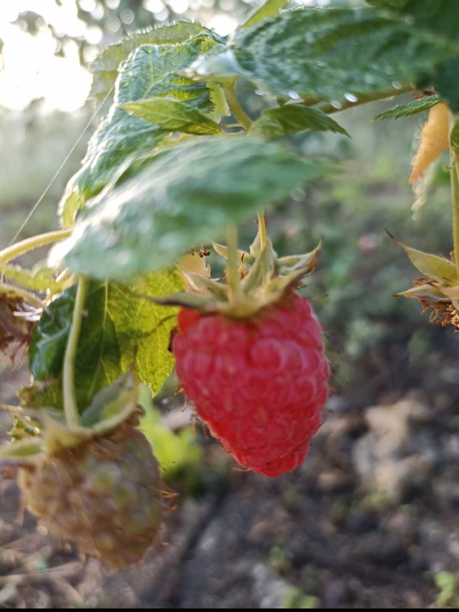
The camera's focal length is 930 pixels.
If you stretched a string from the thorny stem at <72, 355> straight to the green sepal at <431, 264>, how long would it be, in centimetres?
5.6 cm.
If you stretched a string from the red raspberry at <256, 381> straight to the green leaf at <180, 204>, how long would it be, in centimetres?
3.8 cm.
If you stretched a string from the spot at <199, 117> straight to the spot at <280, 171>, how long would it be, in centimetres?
3.2 cm.
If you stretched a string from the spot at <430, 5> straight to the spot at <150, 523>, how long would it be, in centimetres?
7.4 cm.
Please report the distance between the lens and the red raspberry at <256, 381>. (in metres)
0.120 m.
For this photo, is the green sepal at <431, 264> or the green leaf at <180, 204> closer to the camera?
The green leaf.
